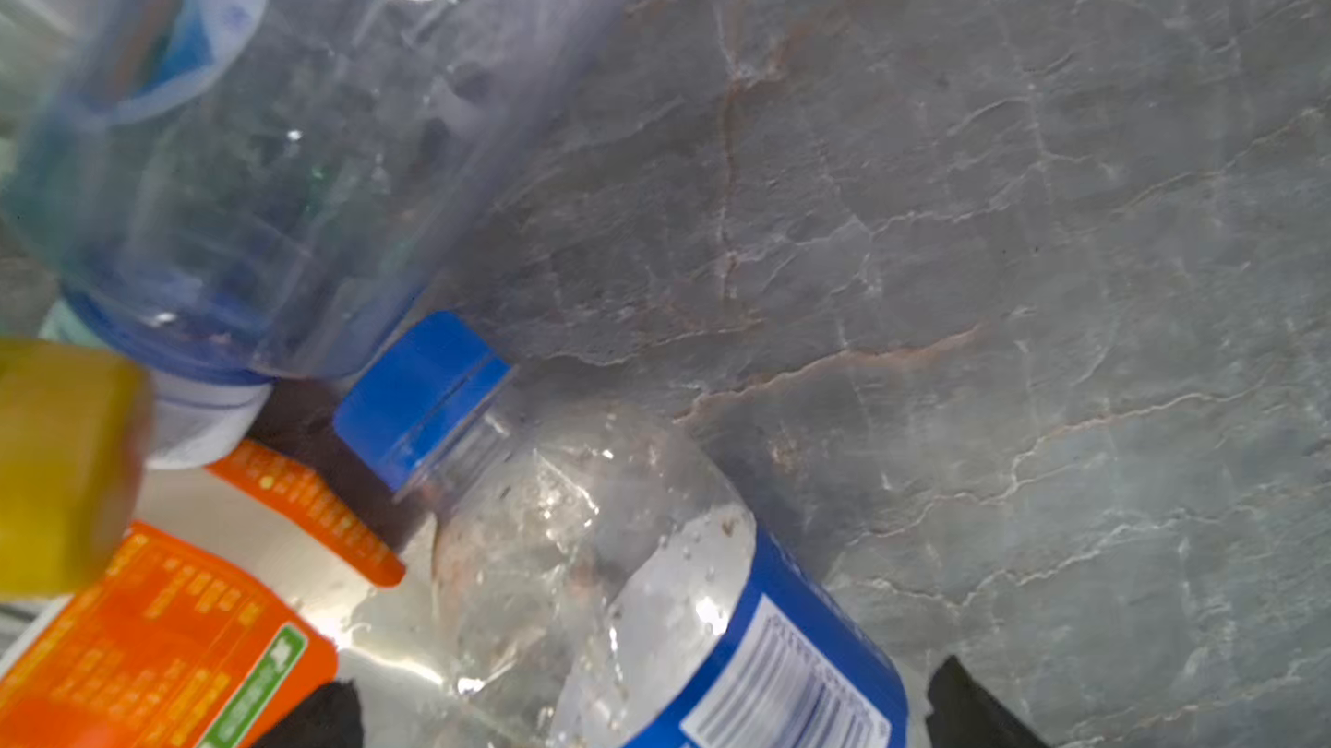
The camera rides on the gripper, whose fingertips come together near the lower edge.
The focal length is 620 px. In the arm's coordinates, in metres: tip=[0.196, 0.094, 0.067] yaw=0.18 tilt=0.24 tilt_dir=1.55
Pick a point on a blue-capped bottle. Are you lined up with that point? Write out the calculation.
Blue-capped bottle: at (671, 644)
Where the gripper would land: (637, 676)
Offset right in the picture ≈ 0.006 m
Offset up in the picture ≈ 0.004 m
Picture right, in the arm's axes = (cos(yaw), sin(yaw)) = (cos(0.18), sin(0.18)) = (0.984, 0.179)
Picture up, in the arm's axes = (-sin(yaw), cos(yaw)) = (-0.179, 0.984)
Move = offset right × picture right + offset up × picture up = 0.006 × (0.984, 0.179) + 0.004 × (-0.179, 0.984) = (0.005, 0.005) m
Goal = tip + move = (0.196, 0.094) + (0.005, 0.005) = (0.201, 0.099) m
Length of the move = √(0.005² + 0.005²) = 0.007 m
Lined up (within 0.02 m)? 0.007 < 0.02, so yes
